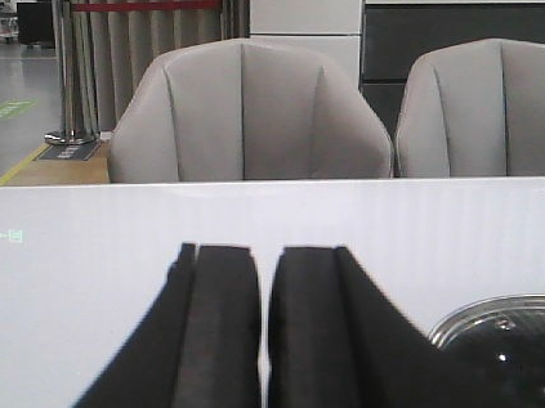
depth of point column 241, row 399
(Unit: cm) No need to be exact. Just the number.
8
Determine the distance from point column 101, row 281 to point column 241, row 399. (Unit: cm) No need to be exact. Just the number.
55
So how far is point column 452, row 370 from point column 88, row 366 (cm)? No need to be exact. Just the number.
44
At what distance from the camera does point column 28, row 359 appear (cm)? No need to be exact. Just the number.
49
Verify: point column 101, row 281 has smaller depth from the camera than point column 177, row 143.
yes
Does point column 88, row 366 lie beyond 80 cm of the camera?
no
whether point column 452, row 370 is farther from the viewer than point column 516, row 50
no
